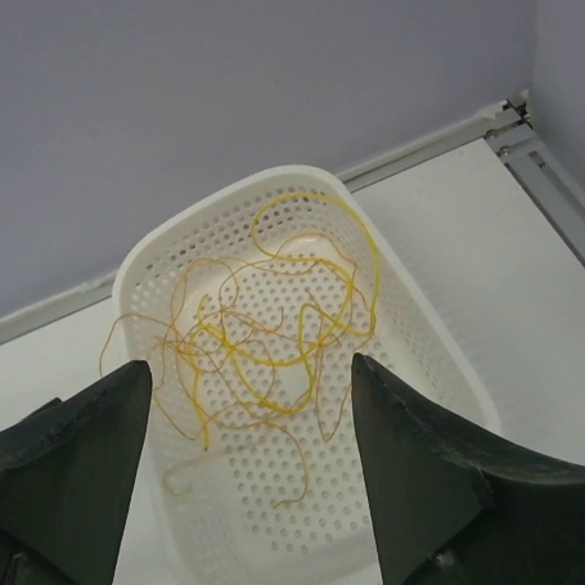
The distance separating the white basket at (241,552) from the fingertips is 12 inches.
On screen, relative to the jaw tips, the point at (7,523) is lower.
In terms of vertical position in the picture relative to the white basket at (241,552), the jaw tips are further up.
